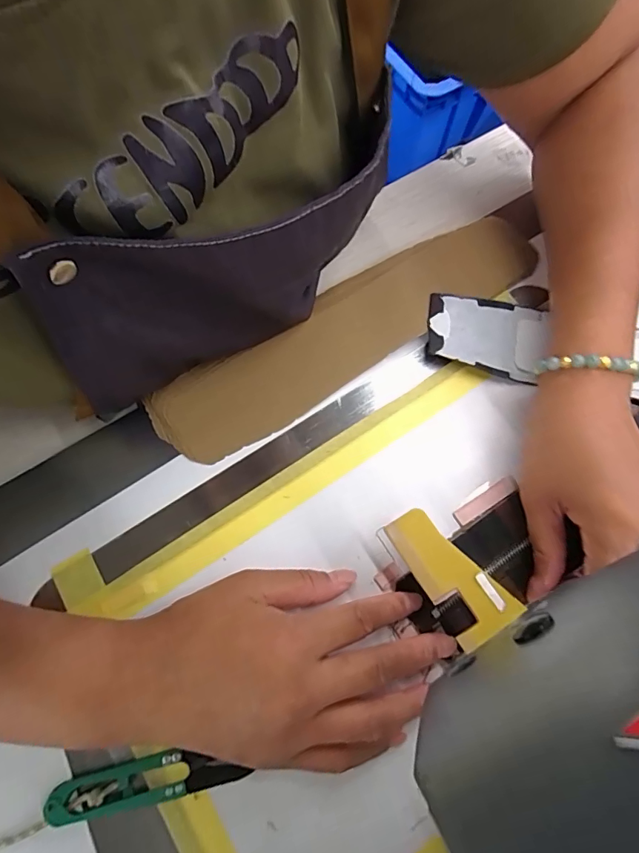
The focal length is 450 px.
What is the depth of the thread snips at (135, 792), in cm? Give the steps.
Edge pixels: (44, 819), (253, 770)
Real span ≈ 11.2 cm
Span in the image = √((253 − 44)² + (819 − 770)²) = 215 px
Distance = focal length × real span ÷ span in the image = 450 × 11.2 ÷ 215 = 23.4 cm
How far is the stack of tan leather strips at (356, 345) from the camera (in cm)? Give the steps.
Edge pixels: (168, 444), (521, 233)
Real span ≈ 29.0 cm
Span in the image = √((521 − 168)² + (444 − 233)²) = 411 px
Distance = focal length × real span ÷ span in the image = 450 × 29.0 ÷ 411 = 31.8 cm
